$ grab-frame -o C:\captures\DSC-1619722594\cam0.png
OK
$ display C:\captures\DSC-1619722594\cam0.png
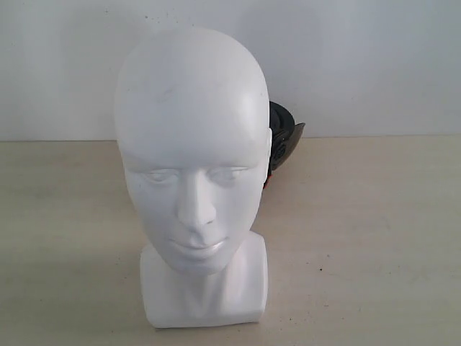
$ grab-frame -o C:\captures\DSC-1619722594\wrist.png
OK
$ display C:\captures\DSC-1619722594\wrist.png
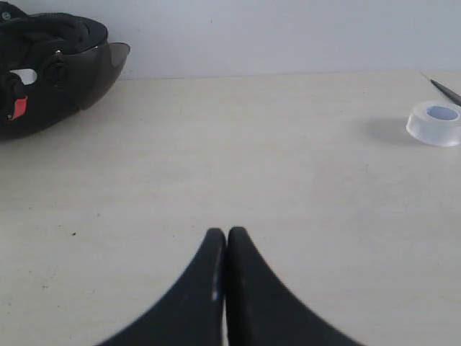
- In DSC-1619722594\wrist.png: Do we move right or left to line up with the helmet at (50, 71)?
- left
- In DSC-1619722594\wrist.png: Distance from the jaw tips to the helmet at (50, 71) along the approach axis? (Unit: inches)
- 13.5 inches
